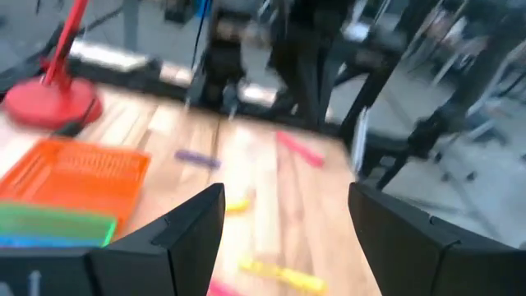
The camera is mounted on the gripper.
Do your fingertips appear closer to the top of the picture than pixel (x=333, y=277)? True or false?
True.
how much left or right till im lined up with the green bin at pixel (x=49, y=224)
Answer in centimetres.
Roughly 26.0cm to the left for the green bin at pixel (x=49, y=224).
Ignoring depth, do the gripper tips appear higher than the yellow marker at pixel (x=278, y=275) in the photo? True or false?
True.
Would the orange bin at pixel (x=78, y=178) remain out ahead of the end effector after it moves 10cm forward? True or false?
true
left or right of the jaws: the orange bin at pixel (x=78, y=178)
That's left.
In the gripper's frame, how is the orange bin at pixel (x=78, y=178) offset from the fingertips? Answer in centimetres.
In the end effector's own frame, reaching the orange bin at pixel (x=78, y=178) takes a move of 30.0cm to the left, 12.4cm down and 27.1cm forward.
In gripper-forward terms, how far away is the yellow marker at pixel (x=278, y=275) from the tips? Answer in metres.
0.204m forward.
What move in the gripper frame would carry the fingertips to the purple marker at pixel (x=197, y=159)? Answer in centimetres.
Using the gripper's own axes, the move from the fingertips to the purple marker at pixel (x=197, y=159) is 14.2cm to the left, 13.5cm down and 38.0cm forward.
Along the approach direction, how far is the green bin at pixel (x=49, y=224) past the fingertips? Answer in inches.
Looks like 6.3in.
